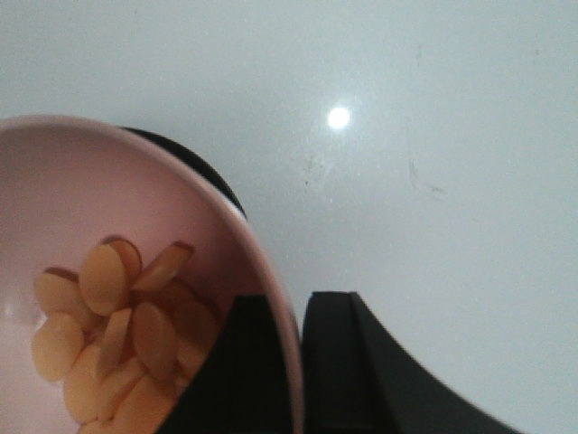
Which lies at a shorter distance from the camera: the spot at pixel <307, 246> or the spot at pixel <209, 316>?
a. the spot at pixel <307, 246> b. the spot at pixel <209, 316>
b
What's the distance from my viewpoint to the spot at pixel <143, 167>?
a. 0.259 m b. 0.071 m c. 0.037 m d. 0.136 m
d
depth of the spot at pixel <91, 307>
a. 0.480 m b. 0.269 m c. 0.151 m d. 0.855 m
c
